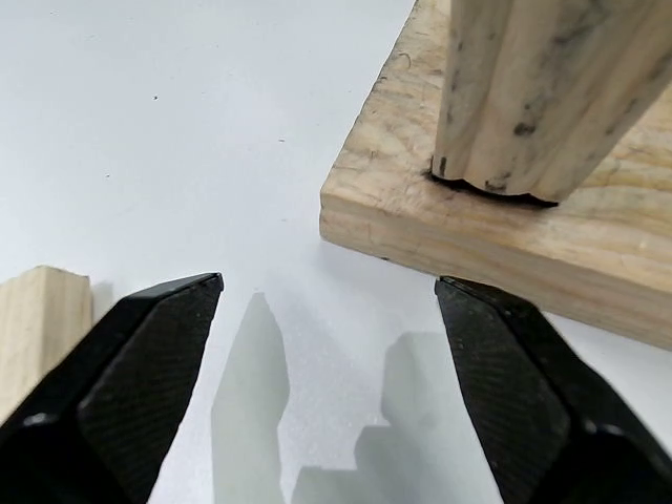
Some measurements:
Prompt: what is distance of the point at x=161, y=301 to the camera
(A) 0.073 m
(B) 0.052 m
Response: A

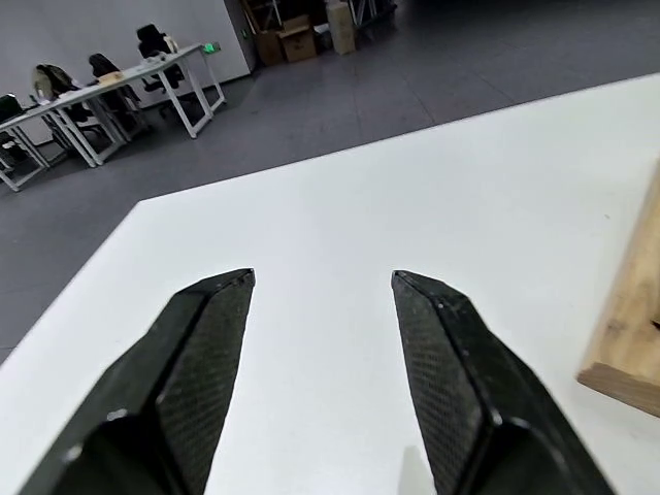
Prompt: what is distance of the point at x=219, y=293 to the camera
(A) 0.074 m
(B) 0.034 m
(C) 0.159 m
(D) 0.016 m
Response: A

